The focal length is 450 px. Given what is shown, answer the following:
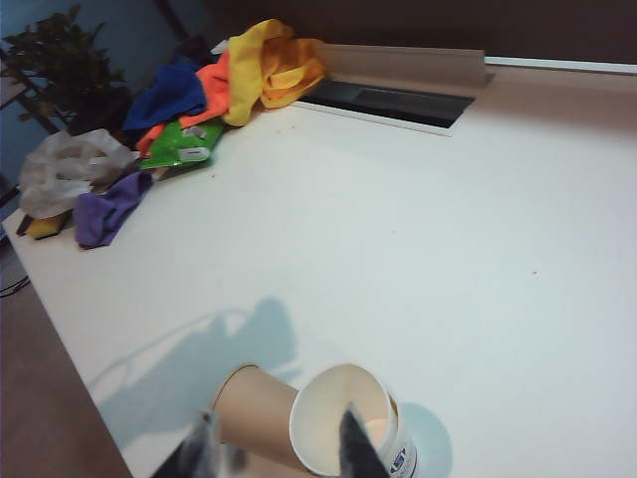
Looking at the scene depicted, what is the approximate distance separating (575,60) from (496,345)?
39.7 cm

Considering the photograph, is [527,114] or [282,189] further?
[282,189]

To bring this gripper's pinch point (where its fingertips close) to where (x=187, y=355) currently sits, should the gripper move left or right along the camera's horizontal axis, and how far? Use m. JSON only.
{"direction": "left", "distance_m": 0.157}

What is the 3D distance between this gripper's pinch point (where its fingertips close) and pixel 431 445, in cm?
32.2

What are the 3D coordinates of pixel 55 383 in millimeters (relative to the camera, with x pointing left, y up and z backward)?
(1061, -577, -1792)

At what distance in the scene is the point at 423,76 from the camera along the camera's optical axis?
72.0 cm

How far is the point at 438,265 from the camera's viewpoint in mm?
486

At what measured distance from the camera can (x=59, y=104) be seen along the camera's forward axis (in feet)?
2.927

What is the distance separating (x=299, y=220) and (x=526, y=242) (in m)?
0.296

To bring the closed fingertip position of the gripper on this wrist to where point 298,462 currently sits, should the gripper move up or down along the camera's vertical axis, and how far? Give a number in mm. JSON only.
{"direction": "down", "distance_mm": 149}

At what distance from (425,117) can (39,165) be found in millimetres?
711

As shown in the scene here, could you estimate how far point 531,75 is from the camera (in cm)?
62.9

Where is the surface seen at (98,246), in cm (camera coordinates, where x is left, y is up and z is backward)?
(40.7, -1.6, -81.8)

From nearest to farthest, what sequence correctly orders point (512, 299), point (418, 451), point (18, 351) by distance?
point (418, 451) → point (512, 299) → point (18, 351)

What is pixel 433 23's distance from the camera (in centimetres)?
67.4

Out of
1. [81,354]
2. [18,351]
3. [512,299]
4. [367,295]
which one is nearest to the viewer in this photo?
[512,299]

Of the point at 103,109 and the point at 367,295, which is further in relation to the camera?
the point at 103,109

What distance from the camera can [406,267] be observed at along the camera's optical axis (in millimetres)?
502

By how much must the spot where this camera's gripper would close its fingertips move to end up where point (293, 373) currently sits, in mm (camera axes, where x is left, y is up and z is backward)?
(23, -105, -376)

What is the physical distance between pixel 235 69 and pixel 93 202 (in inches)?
13.94

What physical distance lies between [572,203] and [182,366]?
47.1cm

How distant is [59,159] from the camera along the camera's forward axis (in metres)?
0.850

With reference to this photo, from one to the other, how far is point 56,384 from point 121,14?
2.366 metres

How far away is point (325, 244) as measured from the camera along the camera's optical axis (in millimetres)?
580

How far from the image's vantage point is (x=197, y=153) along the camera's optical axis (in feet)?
2.719

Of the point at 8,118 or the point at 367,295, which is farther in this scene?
the point at 8,118

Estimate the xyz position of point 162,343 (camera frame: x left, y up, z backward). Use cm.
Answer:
(20.8, -13.6, -58.4)
